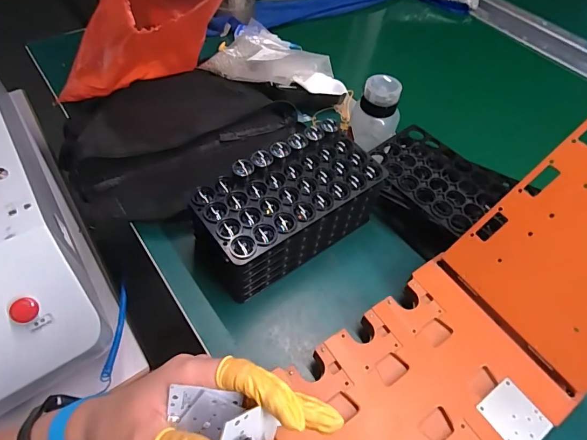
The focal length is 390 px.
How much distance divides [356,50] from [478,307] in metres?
0.75

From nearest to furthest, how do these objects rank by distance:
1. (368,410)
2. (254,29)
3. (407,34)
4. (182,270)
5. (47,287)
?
(368,410) → (182,270) → (47,287) → (254,29) → (407,34)

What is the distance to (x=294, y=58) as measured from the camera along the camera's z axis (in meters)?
0.59

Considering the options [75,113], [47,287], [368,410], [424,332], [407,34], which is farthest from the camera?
[407,34]

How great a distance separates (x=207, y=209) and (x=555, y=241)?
1.057 feet

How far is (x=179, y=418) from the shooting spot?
23.8cm

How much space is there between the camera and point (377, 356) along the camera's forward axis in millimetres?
361

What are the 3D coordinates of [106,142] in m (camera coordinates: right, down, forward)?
(-0.245, -0.102, 0.496)

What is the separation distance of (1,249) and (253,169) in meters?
0.32

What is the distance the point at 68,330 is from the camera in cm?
48.8

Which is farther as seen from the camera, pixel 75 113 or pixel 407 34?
pixel 407 34

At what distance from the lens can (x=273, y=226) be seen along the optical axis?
0.37 metres

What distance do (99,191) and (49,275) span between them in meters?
0.12

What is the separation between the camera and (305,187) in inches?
15.69

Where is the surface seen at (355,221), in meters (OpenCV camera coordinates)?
(0.075, 0.002, 0.470)

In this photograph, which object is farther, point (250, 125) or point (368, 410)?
point (250, 125)

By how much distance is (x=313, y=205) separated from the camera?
0.39 metres

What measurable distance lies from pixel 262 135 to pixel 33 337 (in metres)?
0.38

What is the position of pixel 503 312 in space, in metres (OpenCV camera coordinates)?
(0.201, 0.088, 0.378)

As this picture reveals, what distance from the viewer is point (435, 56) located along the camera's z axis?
3.062 ft

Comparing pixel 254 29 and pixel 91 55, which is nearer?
pixel 91 55

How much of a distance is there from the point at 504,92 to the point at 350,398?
88.0cm

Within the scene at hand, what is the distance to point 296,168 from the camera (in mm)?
413
